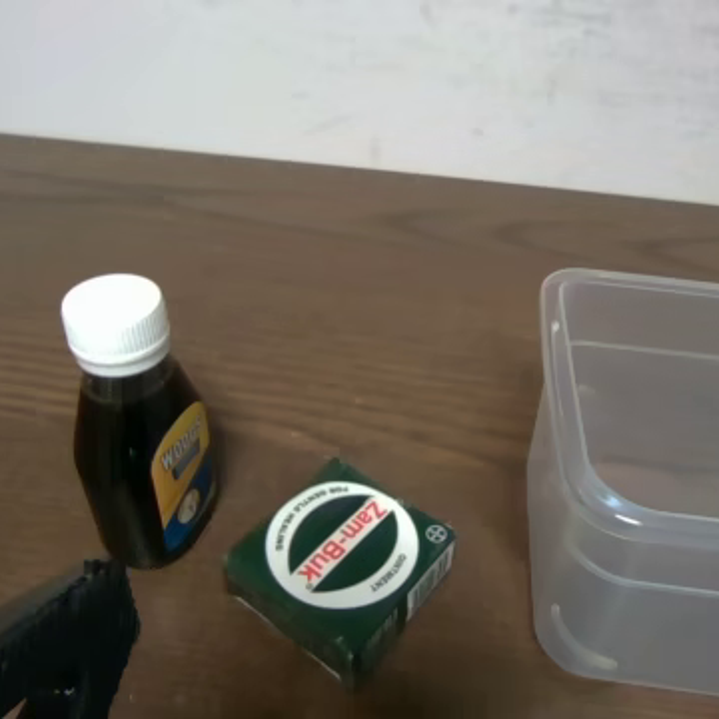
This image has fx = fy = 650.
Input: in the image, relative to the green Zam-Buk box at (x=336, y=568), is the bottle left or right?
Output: Left
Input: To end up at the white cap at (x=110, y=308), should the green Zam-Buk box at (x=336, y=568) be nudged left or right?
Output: Left
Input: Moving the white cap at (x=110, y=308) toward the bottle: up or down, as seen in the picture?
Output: Down
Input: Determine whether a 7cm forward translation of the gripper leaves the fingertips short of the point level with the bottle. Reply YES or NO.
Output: YES
